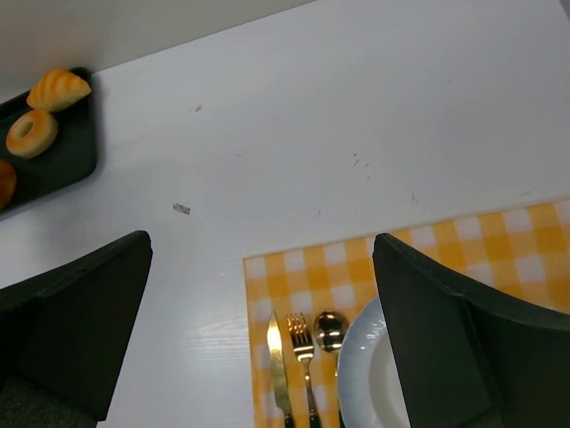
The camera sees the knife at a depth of 45cm.
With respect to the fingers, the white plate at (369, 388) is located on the right.
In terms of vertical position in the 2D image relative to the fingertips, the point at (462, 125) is further up.
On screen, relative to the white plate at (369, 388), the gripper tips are higher.
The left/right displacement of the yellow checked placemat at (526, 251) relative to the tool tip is 27cm to the right.
